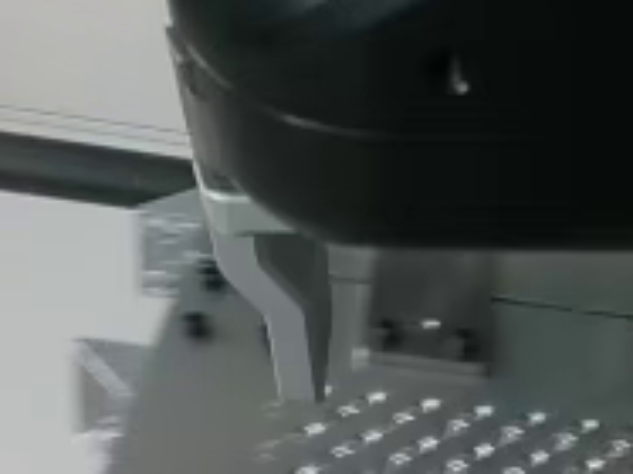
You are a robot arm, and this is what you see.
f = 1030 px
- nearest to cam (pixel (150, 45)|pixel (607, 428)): Pixel (607, 428).
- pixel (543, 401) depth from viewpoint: 375 millimeters.
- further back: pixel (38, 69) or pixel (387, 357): Pixel (38, 69).
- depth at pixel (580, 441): 358 millimeters.
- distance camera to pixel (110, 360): 409 millimeters.
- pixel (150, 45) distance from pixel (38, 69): 61 millimeters.
